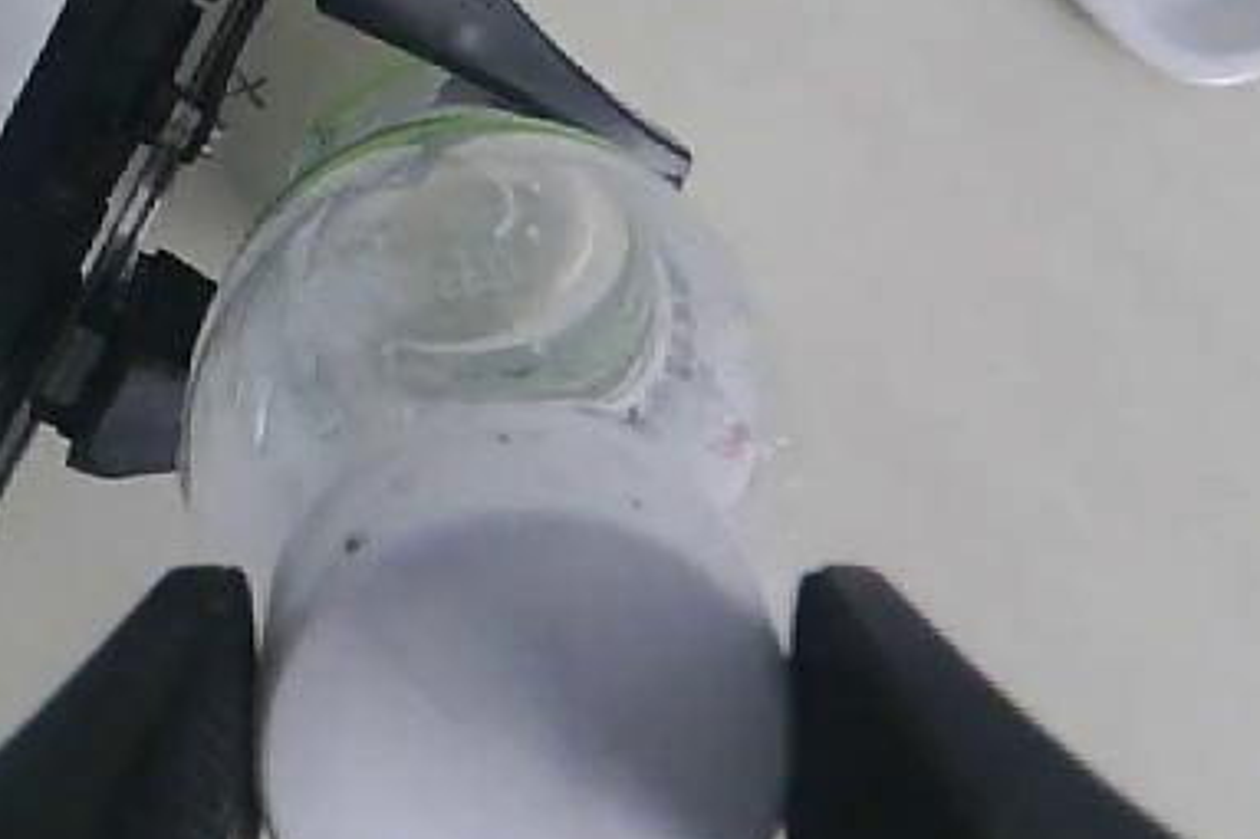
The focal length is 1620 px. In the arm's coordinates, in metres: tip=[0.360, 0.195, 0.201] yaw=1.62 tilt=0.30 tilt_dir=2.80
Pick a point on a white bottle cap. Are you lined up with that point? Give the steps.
White bottle cap: pixel (524, 656)
Going straight down, the gripper lands at: (371, 307)
Offset right in the picture ≈ -0.004 m
Offset up in the picture ≈ 0.008 m (measured parallel to the ground, though from here the point appears below the landing spot)
Picture right, in the arm's axes = (cos(yaw), sin(yaw)) = (cos(1.62), sin(1.62)) = (-0.049, 0.999)
Picture up, in the arm's axes = (-sin(yaw), cos(yaw)) = (-0.999, -0.049)
Move = offset right × picture right + offset up × picture up = -0.004 × (-0.049, 0.999) + 0.008 × (-0.999, -0.049) = (-0.008, -0.004) m
Target = tip + move = (0.360, 0.195) + (-0.008, -0.004) = (0.352, 0.191) m
Distance to move = √((-0.008)² + (-0.004)²) = 0.009 m
Lined up (within 0.02 m)? 0.009 < 0.02, so yes
